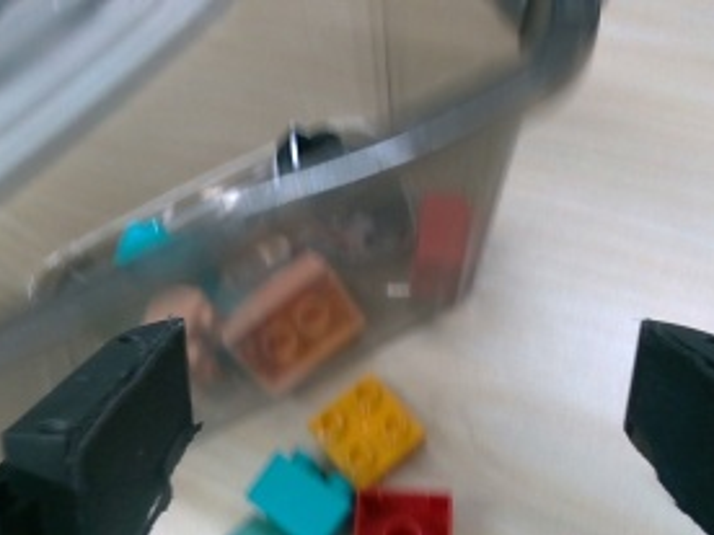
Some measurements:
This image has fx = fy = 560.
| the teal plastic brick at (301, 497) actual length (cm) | 3.1 |
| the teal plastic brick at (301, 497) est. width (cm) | 2.1 |
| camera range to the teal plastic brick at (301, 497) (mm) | 184 |
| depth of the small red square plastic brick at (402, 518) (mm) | 187 |
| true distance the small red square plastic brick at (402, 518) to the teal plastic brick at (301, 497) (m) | 0.034 |
